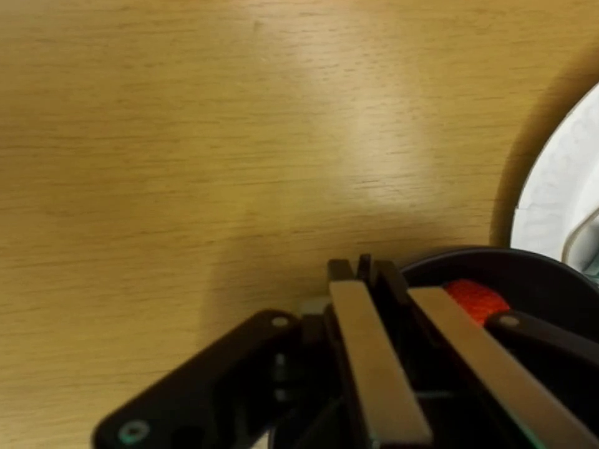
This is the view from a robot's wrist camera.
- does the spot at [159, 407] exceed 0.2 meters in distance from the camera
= No.
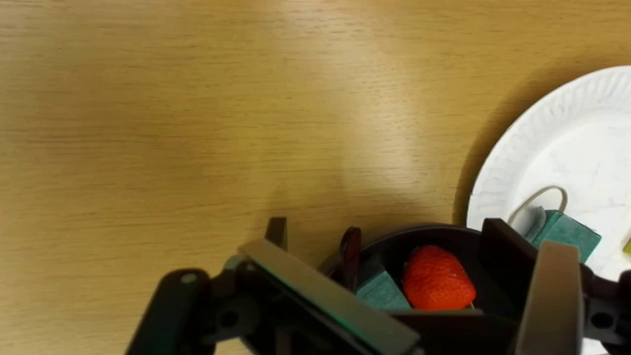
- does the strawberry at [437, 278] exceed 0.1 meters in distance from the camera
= Yes.
